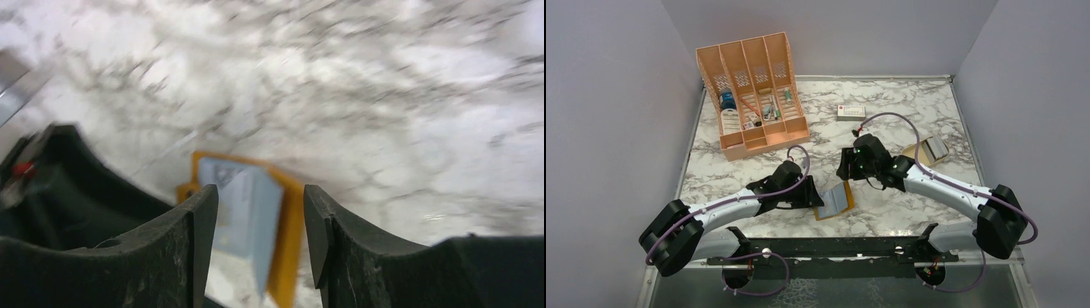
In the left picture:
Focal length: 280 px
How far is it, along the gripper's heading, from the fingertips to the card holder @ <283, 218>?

approximately 3.3 centimetres

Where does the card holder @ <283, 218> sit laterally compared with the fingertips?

right 1.5 centimetres

